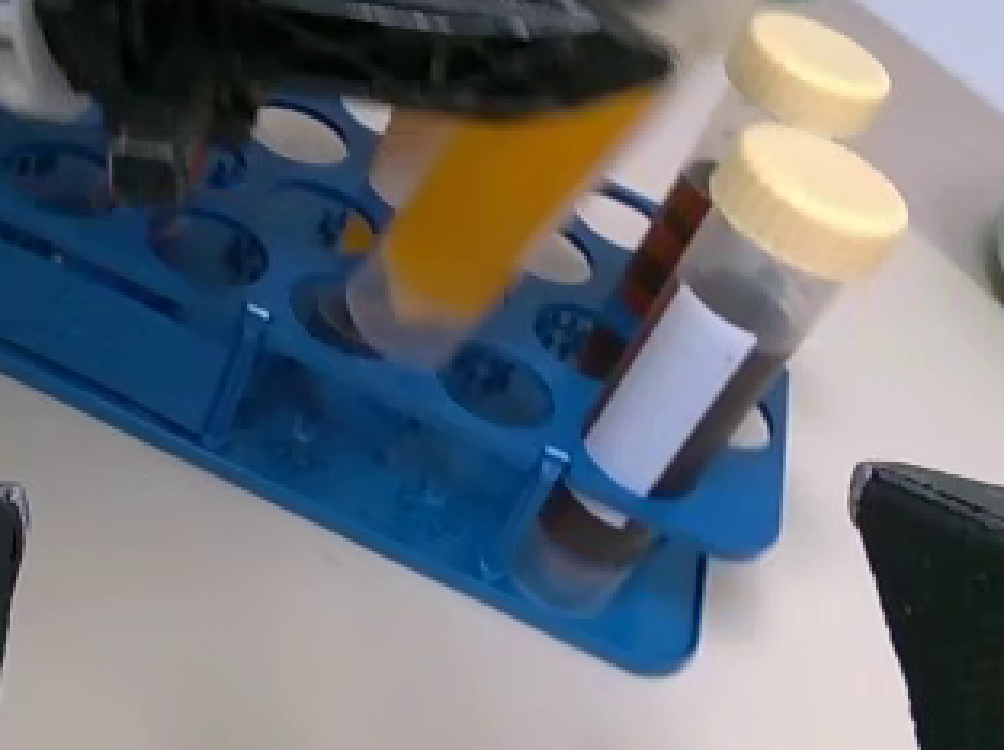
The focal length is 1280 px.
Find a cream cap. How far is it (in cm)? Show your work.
Position in the image: (803, 197)
Endpoints: (735, 149), (884, 256)
Apparent size = sqrt((884 - 735)^2 + (256 - 149)^2) = 183 px
Physical size ≈ 3.1 cm
Distance from the camera = focal length * physical size / apparent size = 1280 * 3.1 / 183 = 21.7 cm
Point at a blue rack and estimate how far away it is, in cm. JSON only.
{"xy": [184, 325], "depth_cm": 27.0}
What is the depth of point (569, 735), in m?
0.27
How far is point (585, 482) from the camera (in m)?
0.26
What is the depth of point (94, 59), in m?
0.21
